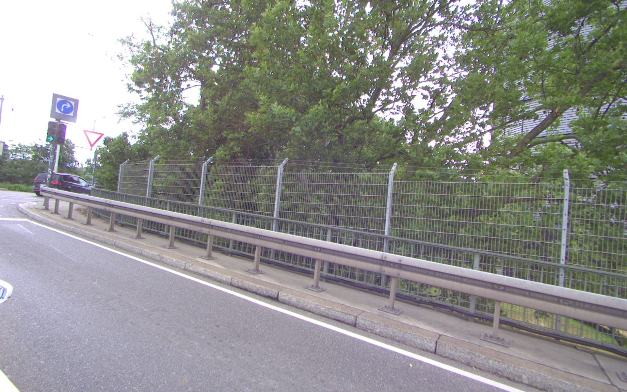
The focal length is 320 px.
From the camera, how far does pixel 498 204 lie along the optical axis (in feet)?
19.3

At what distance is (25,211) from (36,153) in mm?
45130

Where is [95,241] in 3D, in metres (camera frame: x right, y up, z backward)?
(-5.39, -0.86, -7.90)

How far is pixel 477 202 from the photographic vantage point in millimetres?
5734

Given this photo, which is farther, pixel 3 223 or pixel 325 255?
pixel 3 223

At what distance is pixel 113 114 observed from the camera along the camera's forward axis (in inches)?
784

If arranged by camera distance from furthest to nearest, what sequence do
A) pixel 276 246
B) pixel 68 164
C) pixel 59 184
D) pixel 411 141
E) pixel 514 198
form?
pixel 68 164, pixel 59 184, pixel 411 141, pixel 276 246, pixel 514 198

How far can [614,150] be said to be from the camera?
6.48 m

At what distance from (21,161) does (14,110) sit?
77.4 ft

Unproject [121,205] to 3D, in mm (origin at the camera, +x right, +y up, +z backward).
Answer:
(-5083, -32, -8469)

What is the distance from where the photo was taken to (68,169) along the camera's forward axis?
43.9 meters

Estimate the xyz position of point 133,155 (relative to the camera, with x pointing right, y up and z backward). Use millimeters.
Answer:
(-8652, 2253, -15371)

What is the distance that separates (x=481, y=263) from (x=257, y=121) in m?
5.95

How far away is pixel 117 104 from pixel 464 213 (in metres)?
20.7

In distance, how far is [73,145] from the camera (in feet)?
145

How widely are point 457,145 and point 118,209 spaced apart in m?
8.81

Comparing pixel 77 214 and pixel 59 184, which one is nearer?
pixel 77 214

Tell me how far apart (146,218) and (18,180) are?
46.3 metres

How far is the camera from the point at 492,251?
5716 mm

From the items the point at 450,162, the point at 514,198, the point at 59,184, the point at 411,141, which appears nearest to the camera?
the point at 514,198

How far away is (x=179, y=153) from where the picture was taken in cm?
1339

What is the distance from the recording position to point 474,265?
19.2ft
